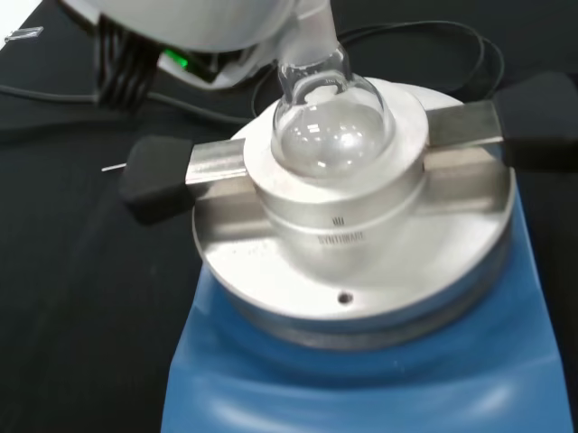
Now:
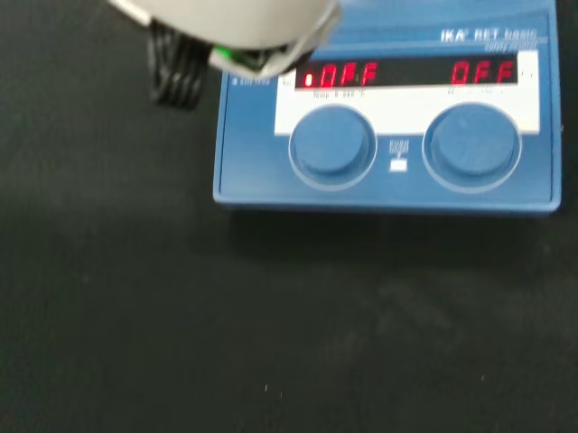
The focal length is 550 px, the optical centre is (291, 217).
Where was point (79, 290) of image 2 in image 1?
out of view
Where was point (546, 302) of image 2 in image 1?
out of view
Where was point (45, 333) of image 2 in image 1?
out of view
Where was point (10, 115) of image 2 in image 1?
out of view
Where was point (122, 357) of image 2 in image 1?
out of view
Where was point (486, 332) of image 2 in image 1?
out of view
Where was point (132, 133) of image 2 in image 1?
out of view
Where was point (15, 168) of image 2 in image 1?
out of view
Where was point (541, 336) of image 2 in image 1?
out of view
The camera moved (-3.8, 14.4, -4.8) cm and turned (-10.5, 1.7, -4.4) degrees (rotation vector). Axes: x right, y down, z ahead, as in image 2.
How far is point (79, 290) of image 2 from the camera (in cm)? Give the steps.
Match in image 1: out of view, so can't triangulate
Estimated depth ≈ 27.4 cm
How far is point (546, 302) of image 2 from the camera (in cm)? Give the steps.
Match in image 1: out of view, so can't triangulate
Estimated depth ≈ 24.2 cm
